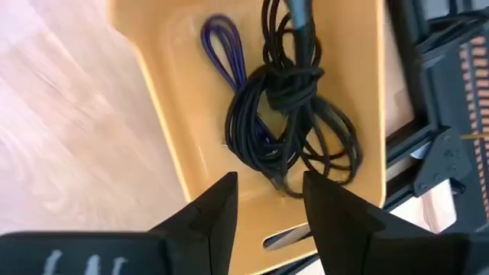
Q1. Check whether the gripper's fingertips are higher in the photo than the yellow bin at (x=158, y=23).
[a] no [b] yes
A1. a

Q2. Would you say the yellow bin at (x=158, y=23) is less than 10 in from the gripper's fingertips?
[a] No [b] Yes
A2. b

